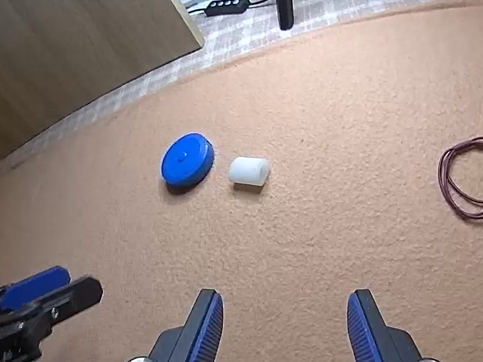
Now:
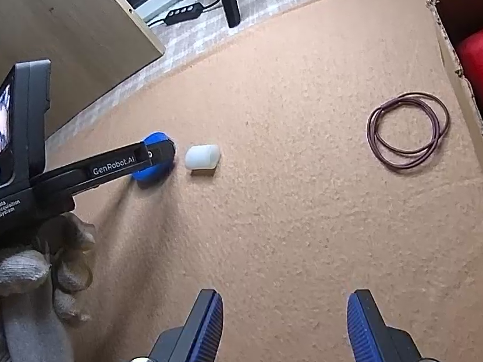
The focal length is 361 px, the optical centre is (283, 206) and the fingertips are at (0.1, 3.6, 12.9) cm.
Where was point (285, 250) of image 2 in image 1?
[342, 289]
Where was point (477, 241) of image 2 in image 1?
out of view
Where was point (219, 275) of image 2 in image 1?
[262, 306]
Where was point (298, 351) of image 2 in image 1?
out of view
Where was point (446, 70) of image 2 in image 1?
out of view
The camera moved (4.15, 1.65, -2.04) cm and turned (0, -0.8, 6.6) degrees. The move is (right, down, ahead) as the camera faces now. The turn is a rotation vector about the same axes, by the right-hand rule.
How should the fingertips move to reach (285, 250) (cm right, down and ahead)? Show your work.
In image 1: (342, 289)
Lens distortion: small
Without the rotation = (342, 289) rotated by (0, 0.8, -6.6) degrees = (356, 282)
Shift in x = 356 - 285 = 71 px
Pixels from centre = 356 - 283 = 73 px
Depth = (focal length * move right - pixels from centre * move ahead) / shift = (361 * 4.15 - 73 * (-2.04)) / 71 = (1498.15 - (-148.92)) / 71 = 1647.07 / 71 = 23.2 cm
Right of the camera = (x - centre x) * depth / focal length = (285 - 283) * 23.2 / 361 = 0.1 cm
Down from the camera = (y - centre y) * depth / focal length = (250 - 206) * 23.2 / 361 = 2.8 cm
From the fingertips = (right, down, depth) - fingertips = (0.1, 2.8, 23.2) - (0.1, 3.6, 12.9) = (0.0, -0.8, 10.3) cm
Is that point where the fingertips would close? no
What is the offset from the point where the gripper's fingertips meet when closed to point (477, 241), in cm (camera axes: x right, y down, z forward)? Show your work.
In image 1: out of view, so can't triangulate
Depth by eye: about 17.4 cm
Right of the camera: about 10.5 cm
Down from the camera: about 1.9 cm
From the fingertips = (right, down, depth) - fingertips = (10.5, 1.9, 17.4) - (0.1, 3.6, 12.9) = (10.4, -1.7, 4.5) cm
Is that point where the fingertips would close? no
